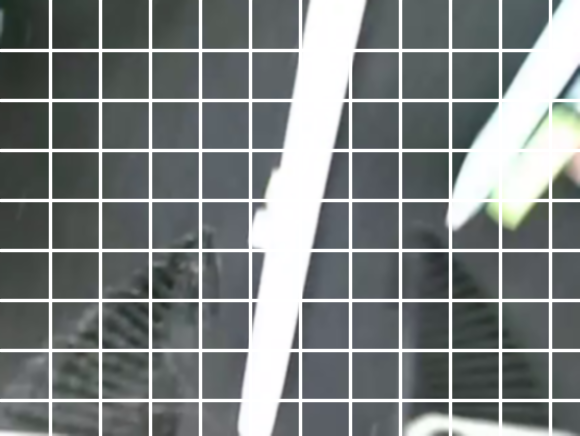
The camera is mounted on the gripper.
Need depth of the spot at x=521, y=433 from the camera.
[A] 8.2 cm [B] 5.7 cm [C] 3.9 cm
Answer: A
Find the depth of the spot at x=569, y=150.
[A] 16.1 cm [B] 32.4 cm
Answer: A
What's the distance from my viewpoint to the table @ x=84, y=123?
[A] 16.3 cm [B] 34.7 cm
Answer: A
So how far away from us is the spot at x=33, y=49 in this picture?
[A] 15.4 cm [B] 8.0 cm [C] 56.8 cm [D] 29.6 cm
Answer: A
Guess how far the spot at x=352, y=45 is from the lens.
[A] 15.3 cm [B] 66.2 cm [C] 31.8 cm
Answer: A
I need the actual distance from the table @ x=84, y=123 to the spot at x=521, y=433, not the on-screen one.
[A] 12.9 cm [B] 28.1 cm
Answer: A
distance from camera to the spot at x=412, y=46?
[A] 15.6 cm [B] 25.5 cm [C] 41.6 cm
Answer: A
